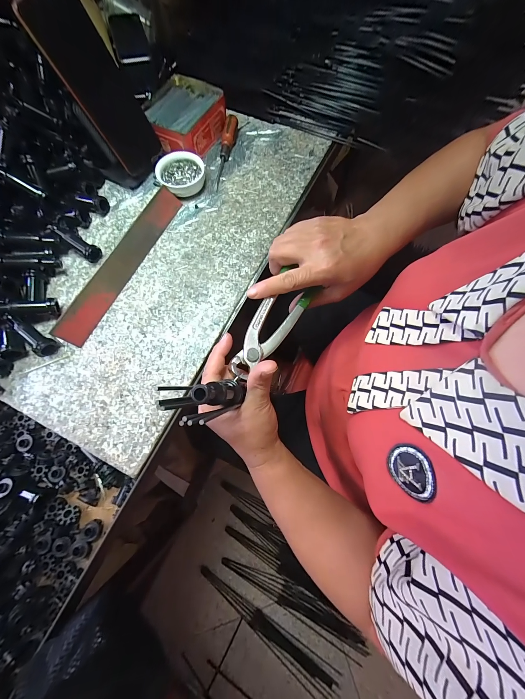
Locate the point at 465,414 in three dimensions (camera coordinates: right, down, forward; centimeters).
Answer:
(12.6, 4.1, 15.5)

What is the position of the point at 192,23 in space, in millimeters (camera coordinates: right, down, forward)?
(-143, -664, 507)

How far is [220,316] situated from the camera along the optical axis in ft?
1.105

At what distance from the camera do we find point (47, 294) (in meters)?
0.348

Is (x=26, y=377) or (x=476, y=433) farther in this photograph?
(x=26, y=377)

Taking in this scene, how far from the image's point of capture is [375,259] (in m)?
0.263

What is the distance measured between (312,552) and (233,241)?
15.49 inches

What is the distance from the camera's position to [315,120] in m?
0.451

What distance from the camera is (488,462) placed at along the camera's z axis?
5.43 inches

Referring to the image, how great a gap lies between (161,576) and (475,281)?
118.1 cm

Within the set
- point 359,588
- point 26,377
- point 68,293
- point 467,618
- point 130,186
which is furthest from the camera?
point 130,186

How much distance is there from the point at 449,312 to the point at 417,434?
0.312ft

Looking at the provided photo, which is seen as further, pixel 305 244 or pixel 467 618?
pixel 305 244

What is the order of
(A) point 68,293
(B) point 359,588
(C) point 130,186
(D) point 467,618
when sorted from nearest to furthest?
(D) point 467,618
(B) point 359,588
(A) point 68,293
(C) point 130,186

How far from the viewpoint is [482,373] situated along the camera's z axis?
152 mm

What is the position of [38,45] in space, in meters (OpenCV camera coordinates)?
(-0.249, -0.338, 0.277)

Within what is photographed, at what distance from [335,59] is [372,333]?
524mm

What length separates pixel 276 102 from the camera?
1.497ft

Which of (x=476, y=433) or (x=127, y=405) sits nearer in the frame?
(x=476, y=433)

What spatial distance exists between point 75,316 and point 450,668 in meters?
0.443

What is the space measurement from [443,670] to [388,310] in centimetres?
25.0

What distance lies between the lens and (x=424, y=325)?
21.8 cm

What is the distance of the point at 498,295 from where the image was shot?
0.161 metres
